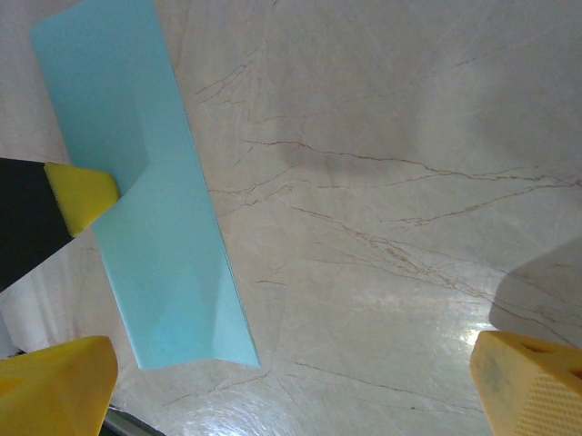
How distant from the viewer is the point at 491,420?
0.087 m

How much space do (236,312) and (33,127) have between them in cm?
22.8

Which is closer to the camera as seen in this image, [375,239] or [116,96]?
[375,239]

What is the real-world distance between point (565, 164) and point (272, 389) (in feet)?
0.489

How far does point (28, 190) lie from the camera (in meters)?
0.149

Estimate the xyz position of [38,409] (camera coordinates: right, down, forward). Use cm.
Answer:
(-4.8, 3.7, 6.8)

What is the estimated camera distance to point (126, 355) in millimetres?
275

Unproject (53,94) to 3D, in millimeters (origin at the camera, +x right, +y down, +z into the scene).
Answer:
(-155, -83, 235)

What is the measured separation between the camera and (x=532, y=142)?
0.275 feet

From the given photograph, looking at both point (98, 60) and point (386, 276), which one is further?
point (98, 60)

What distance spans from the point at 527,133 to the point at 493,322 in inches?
2.06

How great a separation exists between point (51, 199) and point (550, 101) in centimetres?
18.2

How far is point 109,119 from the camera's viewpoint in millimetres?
198

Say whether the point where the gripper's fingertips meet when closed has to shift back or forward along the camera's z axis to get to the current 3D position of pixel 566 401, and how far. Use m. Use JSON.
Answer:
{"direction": "back", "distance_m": 0.029}

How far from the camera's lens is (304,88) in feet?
0.387

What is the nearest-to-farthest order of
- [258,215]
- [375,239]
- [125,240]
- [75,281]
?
[375,239], [258,215], [125,240], [75,281]

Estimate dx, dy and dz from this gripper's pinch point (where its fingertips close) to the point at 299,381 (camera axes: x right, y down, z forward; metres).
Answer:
(0.004, 0.037, 0.065)

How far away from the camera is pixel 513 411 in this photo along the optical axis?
0.257 feet

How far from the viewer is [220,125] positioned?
0.480 feet

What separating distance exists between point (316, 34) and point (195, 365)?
7.40 inches

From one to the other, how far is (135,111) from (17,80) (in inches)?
6.19

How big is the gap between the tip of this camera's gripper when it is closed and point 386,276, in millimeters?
43

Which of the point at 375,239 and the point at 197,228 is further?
the point at 197,228

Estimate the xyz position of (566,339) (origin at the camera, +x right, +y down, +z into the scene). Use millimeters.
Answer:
(71, 31, 90)

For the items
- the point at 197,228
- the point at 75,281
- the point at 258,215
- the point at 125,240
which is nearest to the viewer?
the point at 258,215

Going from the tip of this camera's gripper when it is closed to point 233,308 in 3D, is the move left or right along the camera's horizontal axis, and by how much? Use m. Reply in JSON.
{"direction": "left", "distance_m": 0.028}

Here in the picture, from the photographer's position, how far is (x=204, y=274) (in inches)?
7.14
